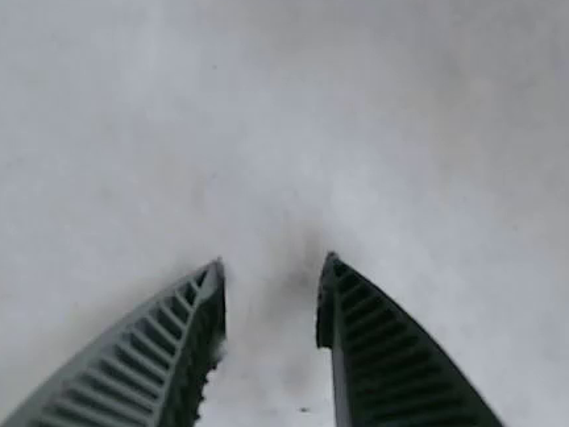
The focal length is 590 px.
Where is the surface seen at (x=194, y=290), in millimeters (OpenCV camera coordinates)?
(-18, 16, 121)

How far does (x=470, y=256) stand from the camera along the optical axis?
0.13 metres

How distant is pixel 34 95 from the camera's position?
0.458 feet

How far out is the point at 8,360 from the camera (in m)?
0.15

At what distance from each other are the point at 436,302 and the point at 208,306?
0.05 m

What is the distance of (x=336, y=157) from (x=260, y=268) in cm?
3.1

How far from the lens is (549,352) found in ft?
0.44

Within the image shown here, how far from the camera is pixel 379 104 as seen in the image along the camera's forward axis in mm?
130

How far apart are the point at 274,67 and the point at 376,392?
73 millimetres

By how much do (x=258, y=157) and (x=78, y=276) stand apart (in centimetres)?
5.4

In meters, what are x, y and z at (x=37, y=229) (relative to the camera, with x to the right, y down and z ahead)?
(-0.061, 0.004, 0.145)

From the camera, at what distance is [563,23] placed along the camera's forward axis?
0.406ft

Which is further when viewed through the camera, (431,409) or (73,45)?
(73,45)

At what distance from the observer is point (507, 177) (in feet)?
0.43

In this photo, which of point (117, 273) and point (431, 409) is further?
point (117, 273)

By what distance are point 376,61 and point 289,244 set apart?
4.5cm

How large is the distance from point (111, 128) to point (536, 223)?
98 millimetres

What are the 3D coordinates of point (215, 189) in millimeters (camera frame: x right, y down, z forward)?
(-16, -6, 138)

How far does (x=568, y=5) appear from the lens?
123 mm

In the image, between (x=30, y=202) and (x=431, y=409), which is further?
(x=30, y=202)

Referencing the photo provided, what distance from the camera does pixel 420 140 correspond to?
0.13 metres
